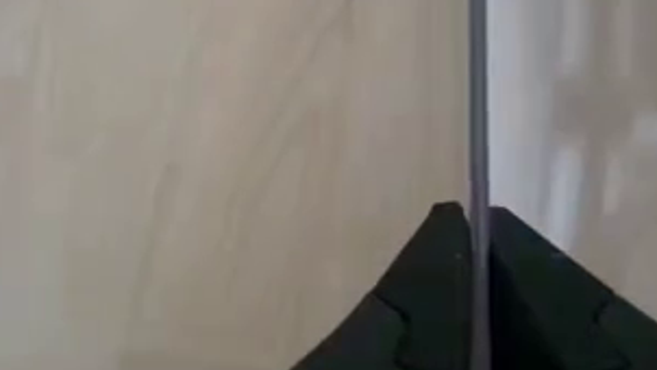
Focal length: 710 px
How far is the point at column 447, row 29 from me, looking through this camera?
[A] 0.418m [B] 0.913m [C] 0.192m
[C]
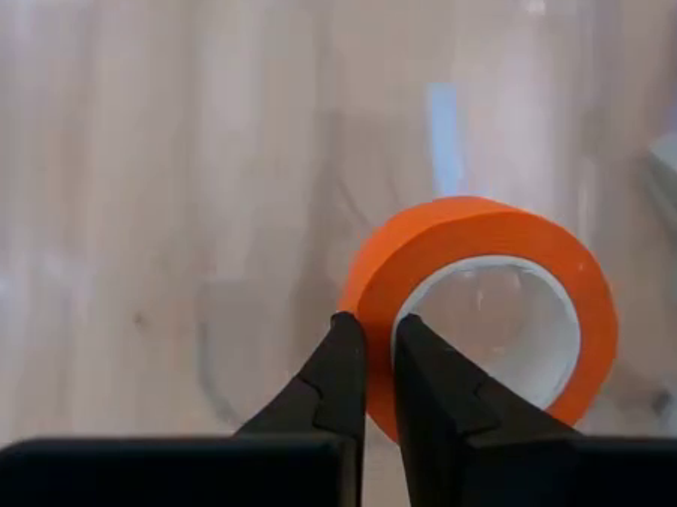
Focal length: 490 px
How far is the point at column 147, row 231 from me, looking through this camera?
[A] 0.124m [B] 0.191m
[B]
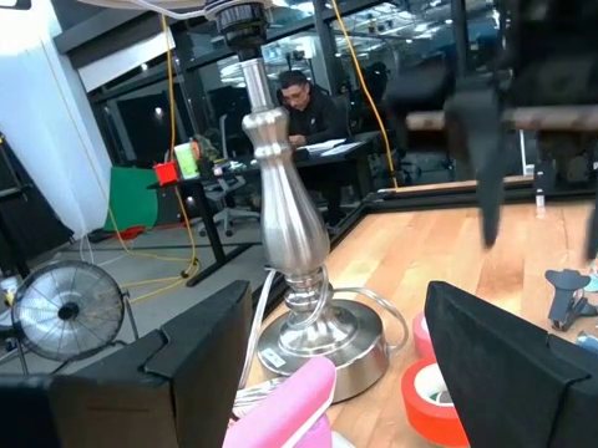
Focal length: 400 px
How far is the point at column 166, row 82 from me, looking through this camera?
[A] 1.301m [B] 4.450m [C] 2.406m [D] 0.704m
[B]
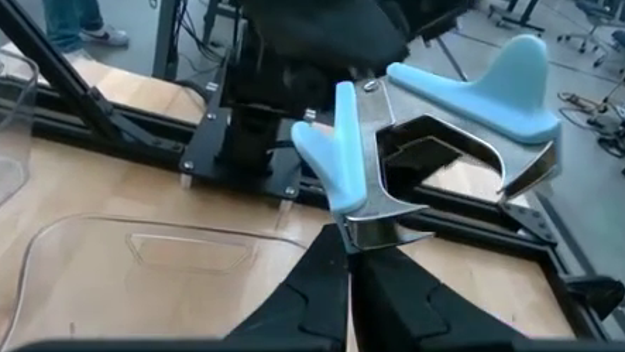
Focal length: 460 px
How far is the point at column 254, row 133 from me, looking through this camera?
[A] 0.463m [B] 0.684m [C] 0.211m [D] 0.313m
[A]
